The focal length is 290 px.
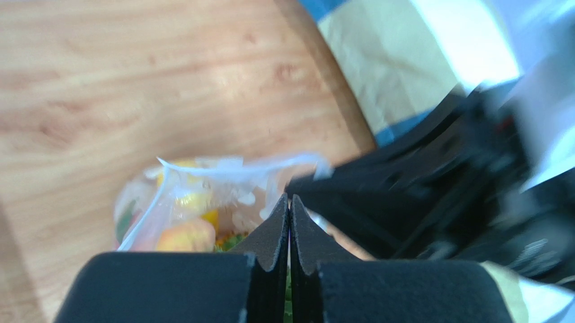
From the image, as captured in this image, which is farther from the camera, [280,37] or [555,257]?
[280,37]

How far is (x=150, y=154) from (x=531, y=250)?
362 mm

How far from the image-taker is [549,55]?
0.332ft

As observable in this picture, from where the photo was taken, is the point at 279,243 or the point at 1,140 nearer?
the point at 279,243

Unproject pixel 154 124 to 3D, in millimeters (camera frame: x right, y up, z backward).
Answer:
(-171, 50, -362)

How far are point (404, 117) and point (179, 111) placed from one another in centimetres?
31.8

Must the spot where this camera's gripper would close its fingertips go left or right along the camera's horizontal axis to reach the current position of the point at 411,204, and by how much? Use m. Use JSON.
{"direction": "right", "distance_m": 0.063}

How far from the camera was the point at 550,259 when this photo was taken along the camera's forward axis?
0.131 m

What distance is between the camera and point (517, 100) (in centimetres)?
12.7

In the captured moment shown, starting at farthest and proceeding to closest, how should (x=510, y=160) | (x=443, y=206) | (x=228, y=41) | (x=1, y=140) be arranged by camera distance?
(x=228, y=41) > (x=1, y=140) > (x=443, y=206) > (x=510, y=160)

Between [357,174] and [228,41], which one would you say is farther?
[228,41]

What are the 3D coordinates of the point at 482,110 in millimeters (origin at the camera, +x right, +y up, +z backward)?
(85, 24, -129)

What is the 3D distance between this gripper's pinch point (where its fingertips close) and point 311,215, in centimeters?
5.2

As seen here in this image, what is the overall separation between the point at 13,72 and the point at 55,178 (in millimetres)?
121

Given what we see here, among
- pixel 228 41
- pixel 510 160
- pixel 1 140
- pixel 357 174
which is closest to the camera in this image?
pixel 510 160

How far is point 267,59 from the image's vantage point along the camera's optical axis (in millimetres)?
452

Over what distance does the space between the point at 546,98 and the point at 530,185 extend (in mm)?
34

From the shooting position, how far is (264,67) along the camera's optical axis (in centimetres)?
44.8

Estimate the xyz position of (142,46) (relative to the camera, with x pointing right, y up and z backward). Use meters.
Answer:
(-0.192, 0.152, -0.373)

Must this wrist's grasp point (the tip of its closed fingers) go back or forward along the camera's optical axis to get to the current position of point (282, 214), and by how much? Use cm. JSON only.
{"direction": "back", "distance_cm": 3.4}

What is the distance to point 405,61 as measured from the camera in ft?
1.371

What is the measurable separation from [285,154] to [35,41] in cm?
32.4

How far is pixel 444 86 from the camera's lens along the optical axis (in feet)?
1.345

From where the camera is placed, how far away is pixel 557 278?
13.5 cm

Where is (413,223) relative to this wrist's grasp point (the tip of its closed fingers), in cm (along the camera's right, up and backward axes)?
(6.7, -1.3, -0.8)

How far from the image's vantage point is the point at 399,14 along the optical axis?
0.418m

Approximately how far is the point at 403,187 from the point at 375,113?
0.340m
